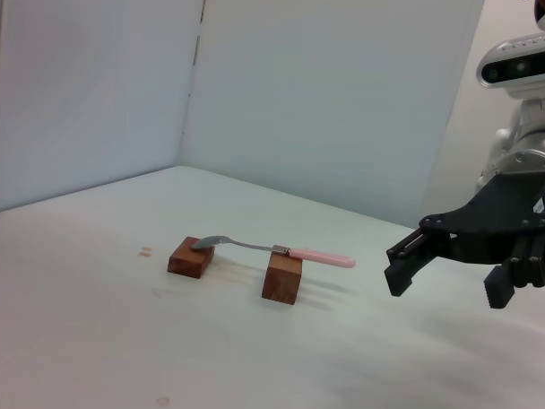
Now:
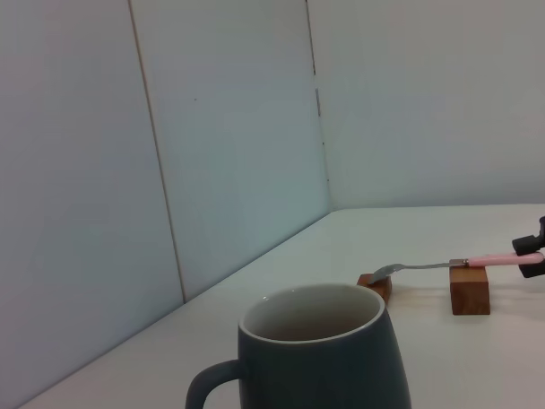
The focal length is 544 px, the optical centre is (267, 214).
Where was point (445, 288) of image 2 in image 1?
[262, 270]
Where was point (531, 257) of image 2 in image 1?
[344, 261]
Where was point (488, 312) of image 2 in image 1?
[292, 302]
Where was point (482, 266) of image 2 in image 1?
[300, 259]
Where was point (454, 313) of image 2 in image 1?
[263, 296]
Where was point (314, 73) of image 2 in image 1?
[199, 20]
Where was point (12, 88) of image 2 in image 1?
out of view
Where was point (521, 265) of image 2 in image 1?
[334, 266]
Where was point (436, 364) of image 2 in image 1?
[232, 341]
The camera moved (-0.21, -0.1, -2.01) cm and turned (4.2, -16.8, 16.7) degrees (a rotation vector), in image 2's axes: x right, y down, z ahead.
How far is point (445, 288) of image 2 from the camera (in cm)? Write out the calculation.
In image 1: (262, 270)
Lens distortion: small
Corrected for the turn = (262, 270) rotated by (-4.2, 16.8, -16.7) degrees = (448, 289)
Shift in x = 448 - 445 = 3 px, too small to triangulate
Depth: about 51.8 cm
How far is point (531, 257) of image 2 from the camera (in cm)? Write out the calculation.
In image 1: (344, 261)
Lens distortion: small
Corrected for the turn = (344, 261) rotated by (-4.2, 16.8, -16.7) degrees = (536, 256)
Shift in x = 536 - 531 = 5 px, too small to triangulate
Depth: about 46.8 cm
